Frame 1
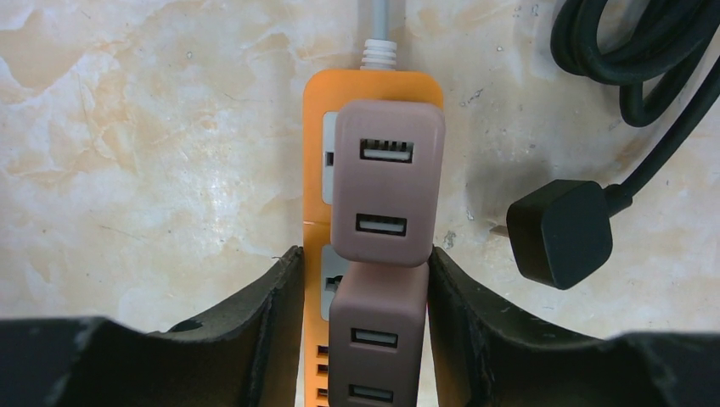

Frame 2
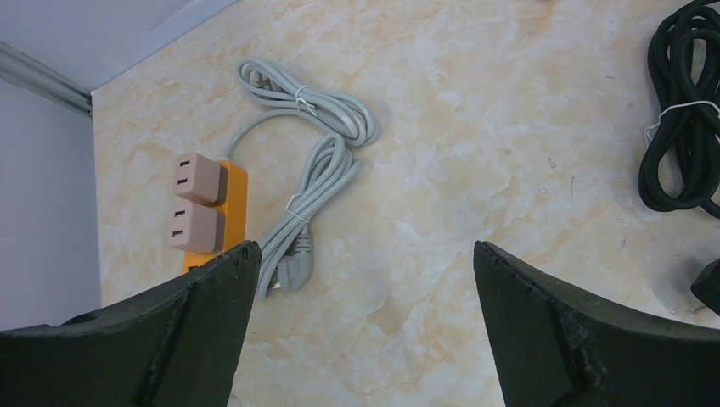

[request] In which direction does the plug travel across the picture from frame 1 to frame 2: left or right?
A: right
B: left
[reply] B
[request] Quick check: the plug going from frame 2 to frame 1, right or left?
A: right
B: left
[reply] A
